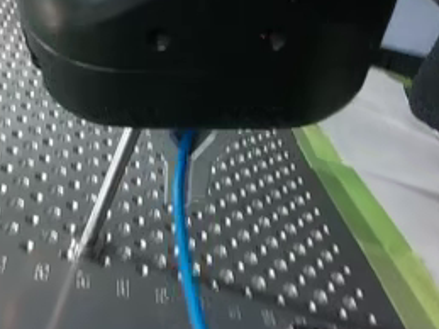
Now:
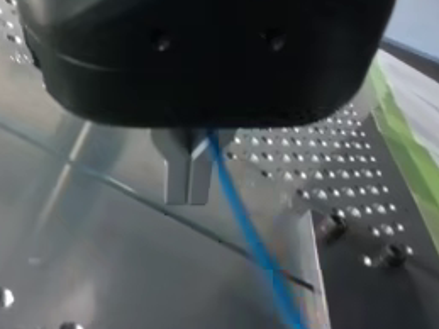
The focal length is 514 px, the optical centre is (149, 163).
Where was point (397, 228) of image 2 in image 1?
[357, 296]
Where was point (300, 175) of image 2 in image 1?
[270, 274]
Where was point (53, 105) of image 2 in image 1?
[51, 312]
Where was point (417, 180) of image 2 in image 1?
[357, 219]
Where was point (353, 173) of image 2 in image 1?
[308, 242]
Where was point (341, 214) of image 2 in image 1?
[313, 307]
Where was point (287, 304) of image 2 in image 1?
out of view
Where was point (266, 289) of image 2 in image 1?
out of view
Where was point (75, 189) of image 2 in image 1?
out of view
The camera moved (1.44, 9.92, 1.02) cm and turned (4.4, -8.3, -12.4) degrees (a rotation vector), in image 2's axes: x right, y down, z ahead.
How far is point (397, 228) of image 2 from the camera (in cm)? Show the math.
In image 1: (357, 296)
Lens distortion: small
Corrected for the turn = (357, 296) rotated by (-4.4, 8.3, 12.4) degrees = (414, 405)
Parallax in y = 405 − 228 = 177 px
Pixels from centre = 405 − 163 = 242 px
Depth = (focal length × move down − pixels from centre × move ahead) ÷ parallax = (514 × 9.92 − 242 × 1.02) ÷ 177 = (5098.88 − 246.84) ÷ 177 = 4852.04 ÷ 177 = 27.4 cm
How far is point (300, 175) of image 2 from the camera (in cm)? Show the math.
In image 1: (270, 274)
Lens distortion: small
Corrected for the turn = (270, 274) rotated by (-4.4, 8.3, 12.4) degrees = (322, 355)
Parallax in y = 355 − 175 = 180 px
Pixels from centre = 355 − 163 = 192 px
Depth = (focal length × move down − pixels from centre × move ahead) ÷ parallax = (514 × 9.92 − 192 × 1.02) ÷ 180 = (5098.88 − 195.84) ÷ 180 = 4903.04 ÷ 180 = 27.2 cm
